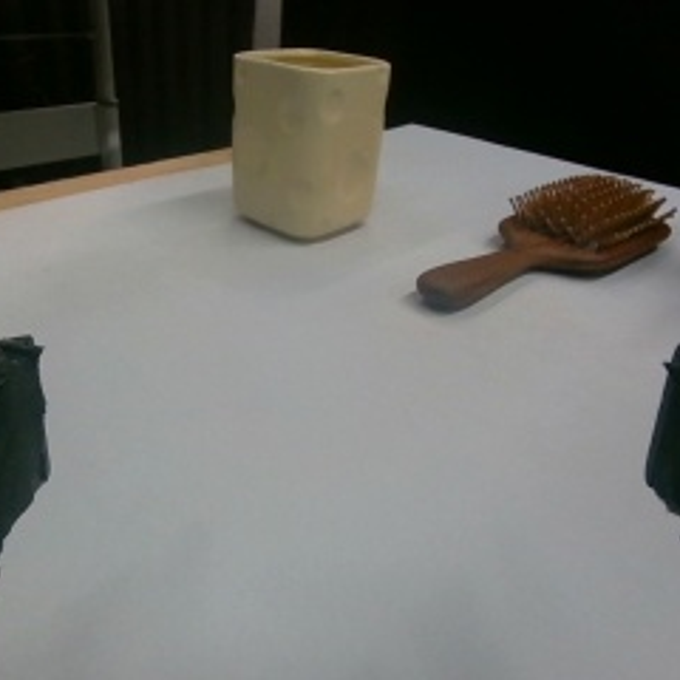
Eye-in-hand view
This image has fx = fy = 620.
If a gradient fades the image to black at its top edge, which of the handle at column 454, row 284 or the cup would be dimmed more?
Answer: the cup
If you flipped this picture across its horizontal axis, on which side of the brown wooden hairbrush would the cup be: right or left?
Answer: left
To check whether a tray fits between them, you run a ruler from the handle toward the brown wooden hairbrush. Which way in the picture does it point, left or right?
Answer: right
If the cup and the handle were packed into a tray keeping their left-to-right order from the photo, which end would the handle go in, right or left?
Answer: right
